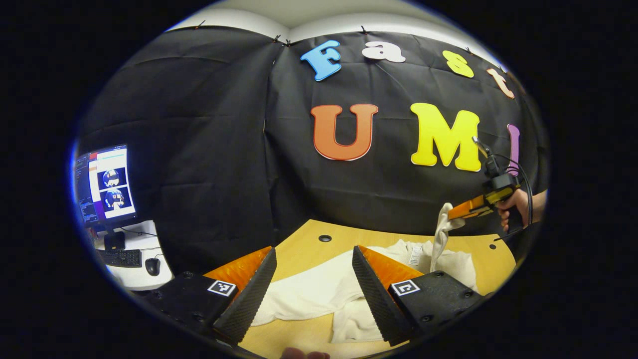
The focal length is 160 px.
(1) How far away from the viewer does the point at x=319, y=291 sit? Reply in plain English.
Solution: The distance between the lens and the point at x=319, y=291 is 30.0 cm.
(2) Report the point-to-point distance between the point at x=319, y=291 and the wooden table at x=299, y=245. Reply in plain English.
Solution: A straight line from the point at x=319, y=291 to the wooden table at x=299, y=245 would be 24.1 cm long.
(3) Please report the distance between the lens and the wooden table at x=299, y=245. Reply in plain English.
Solution: From where the picture was taken, the wooden table at x=299, y=245 is about 52.6 cm away.
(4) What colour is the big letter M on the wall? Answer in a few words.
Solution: Yellow
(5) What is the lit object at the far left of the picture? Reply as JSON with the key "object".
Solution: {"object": "computer monitor"}
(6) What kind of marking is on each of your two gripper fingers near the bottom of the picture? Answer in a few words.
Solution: A black-and-white square marker
